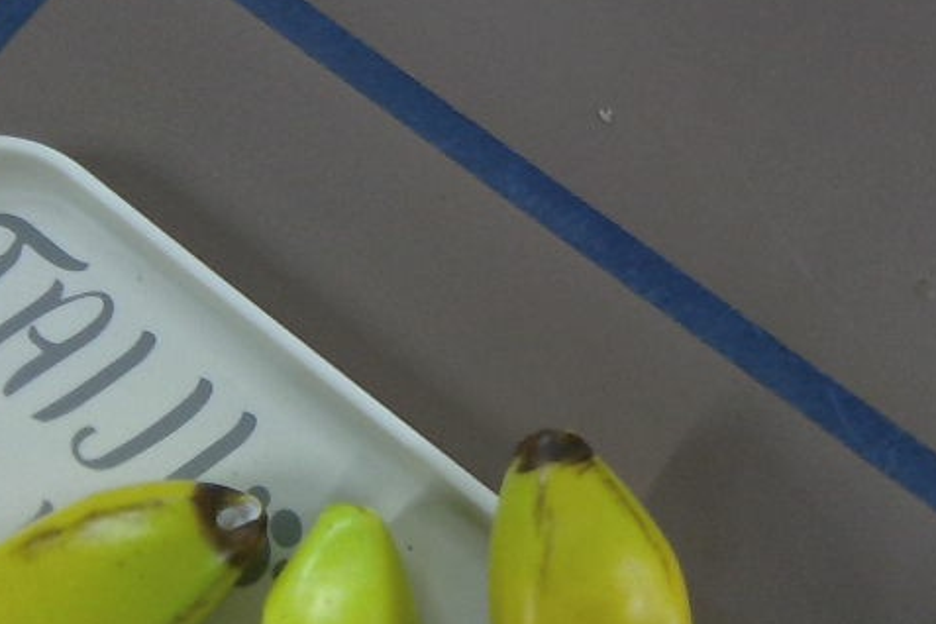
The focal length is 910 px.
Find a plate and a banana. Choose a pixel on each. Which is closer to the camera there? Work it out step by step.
Plate: at (110, 365), depth ≈ 19.5 cm
Banana: at (591, 615), depth ≈ 13.5 cm
Compare the depths: 13.5 < 19.5
Closer: banana
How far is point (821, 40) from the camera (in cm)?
20.8
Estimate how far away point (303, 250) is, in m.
0.20
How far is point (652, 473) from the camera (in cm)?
19.0
